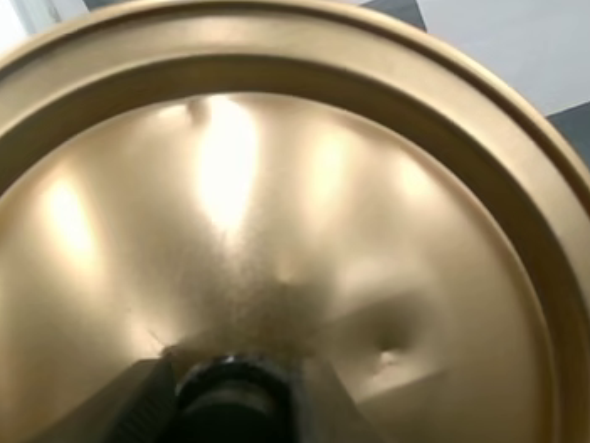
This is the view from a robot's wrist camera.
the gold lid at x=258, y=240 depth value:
147 mm.
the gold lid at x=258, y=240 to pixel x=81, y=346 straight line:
46 mm.
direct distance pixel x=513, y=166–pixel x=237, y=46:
68 mm.
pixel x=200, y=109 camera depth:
153 mm.
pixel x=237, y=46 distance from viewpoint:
148 mm.
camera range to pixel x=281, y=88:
153 mm.
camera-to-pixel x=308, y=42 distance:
149 mm.
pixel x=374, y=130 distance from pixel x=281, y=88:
24 mm.
